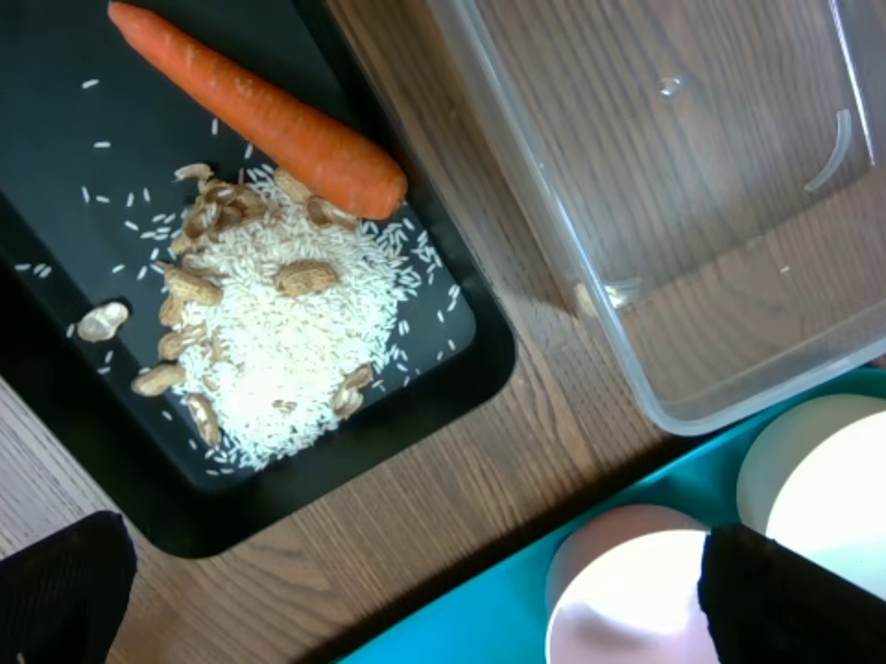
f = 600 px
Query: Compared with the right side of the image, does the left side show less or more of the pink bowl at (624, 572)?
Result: less
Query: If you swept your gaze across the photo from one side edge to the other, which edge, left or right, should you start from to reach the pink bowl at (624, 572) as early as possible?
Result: right
